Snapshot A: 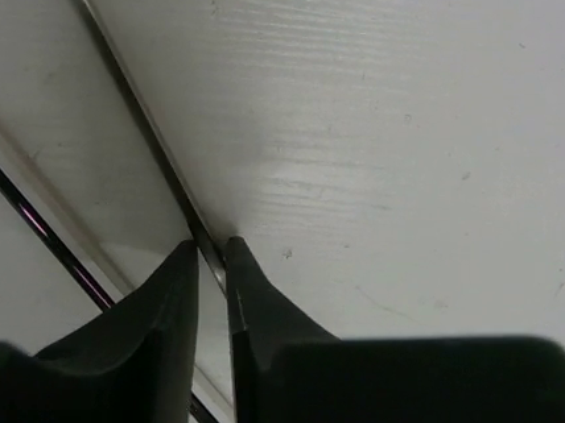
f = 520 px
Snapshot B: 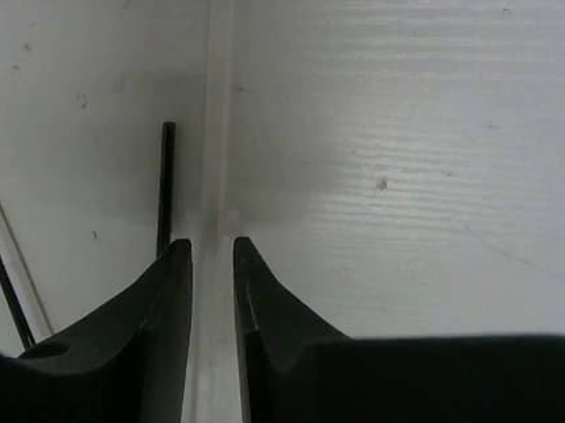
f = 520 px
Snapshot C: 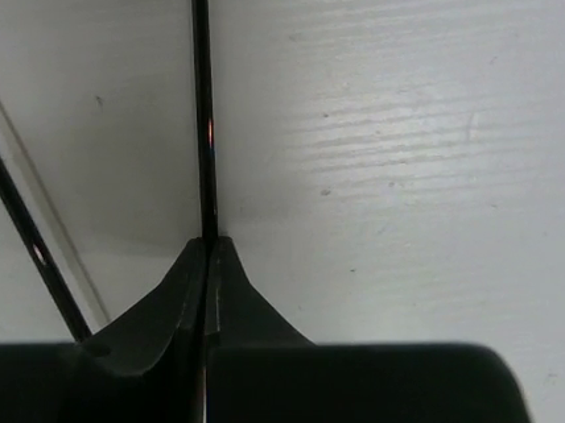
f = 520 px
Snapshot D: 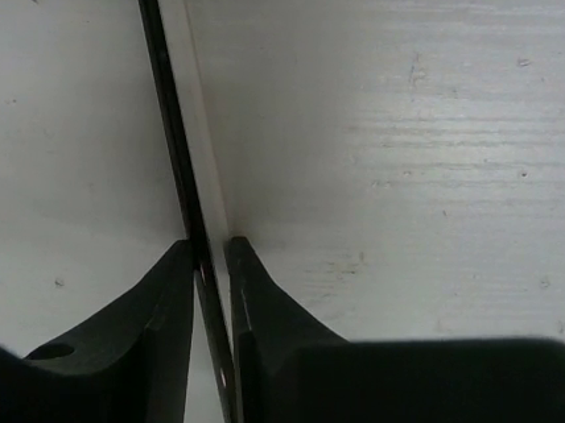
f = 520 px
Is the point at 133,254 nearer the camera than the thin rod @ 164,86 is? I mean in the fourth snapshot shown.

No.

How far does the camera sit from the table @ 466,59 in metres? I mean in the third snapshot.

0.128

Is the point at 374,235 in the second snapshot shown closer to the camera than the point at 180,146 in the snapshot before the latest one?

No.

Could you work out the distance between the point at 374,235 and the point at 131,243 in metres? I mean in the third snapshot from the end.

0.073

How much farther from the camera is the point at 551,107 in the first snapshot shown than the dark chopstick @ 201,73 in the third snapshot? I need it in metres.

0.024

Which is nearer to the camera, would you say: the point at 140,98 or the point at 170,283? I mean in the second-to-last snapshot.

point at 170,283

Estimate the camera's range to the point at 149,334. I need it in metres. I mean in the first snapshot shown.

0.080

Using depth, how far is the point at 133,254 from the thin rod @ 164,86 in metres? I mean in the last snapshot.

0.058

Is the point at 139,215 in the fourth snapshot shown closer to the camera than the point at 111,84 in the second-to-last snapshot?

No.

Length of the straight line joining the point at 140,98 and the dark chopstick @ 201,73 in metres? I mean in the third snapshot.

0.017

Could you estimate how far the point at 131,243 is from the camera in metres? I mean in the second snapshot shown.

0.159

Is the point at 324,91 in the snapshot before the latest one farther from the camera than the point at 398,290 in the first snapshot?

No.

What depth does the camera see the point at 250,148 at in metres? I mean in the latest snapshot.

0.133

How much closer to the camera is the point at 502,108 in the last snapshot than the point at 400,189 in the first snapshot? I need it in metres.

0.031

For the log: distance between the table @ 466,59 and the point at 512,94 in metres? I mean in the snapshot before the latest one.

0.016

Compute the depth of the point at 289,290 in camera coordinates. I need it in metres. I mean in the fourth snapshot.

0.160

